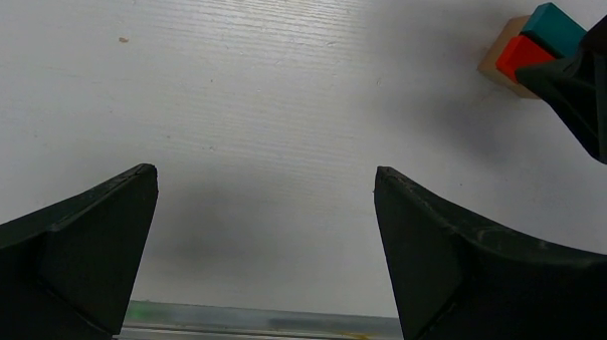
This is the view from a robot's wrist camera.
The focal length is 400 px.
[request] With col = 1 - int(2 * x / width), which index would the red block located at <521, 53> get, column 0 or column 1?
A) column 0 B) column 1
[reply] A
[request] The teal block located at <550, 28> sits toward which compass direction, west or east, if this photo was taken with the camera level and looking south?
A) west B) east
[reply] A
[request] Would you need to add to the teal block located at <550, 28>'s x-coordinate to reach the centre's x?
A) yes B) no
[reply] B
